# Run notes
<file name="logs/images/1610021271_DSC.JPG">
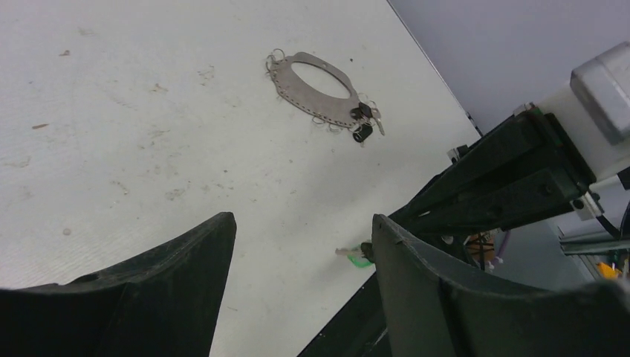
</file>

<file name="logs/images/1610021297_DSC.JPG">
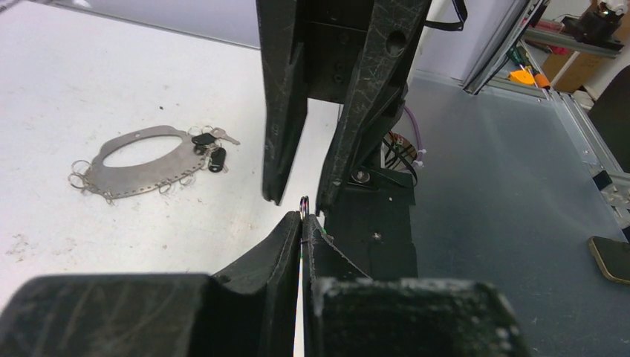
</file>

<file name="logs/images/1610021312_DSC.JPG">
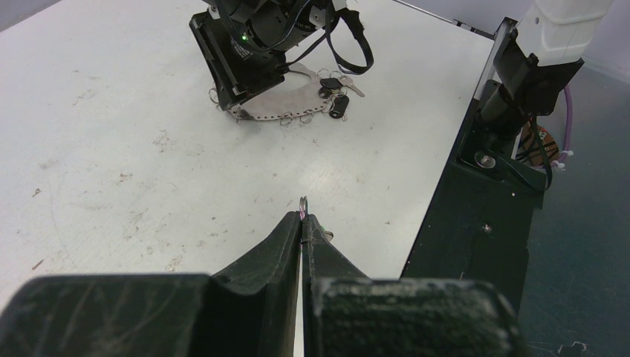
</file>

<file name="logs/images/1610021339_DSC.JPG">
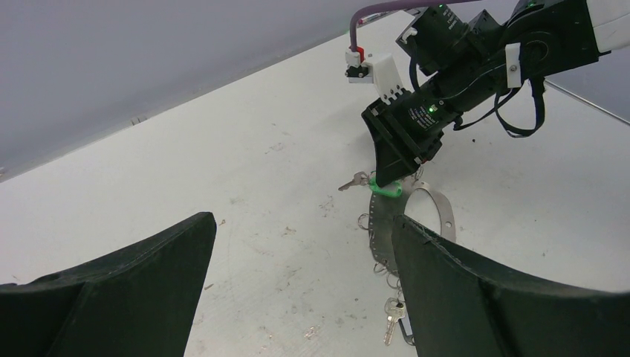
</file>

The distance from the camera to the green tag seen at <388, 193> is 47.0 cm.
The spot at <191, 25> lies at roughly 58.4 cm from the camera.
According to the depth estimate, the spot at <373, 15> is 81.4 cm from the camera.
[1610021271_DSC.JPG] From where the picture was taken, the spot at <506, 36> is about 67.7 cm away.
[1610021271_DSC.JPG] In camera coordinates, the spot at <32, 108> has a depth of 31.4 cm.
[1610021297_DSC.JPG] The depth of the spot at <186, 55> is 65.1 cm.
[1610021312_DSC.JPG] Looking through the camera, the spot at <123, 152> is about 41.6 cm away.
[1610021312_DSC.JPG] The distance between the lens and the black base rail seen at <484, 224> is 41.1 cm.
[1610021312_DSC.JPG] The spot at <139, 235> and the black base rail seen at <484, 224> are 42.0 cm apart.
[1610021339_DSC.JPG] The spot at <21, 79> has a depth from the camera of 48.6 cm.
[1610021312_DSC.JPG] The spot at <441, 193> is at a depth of 43.0 cm.
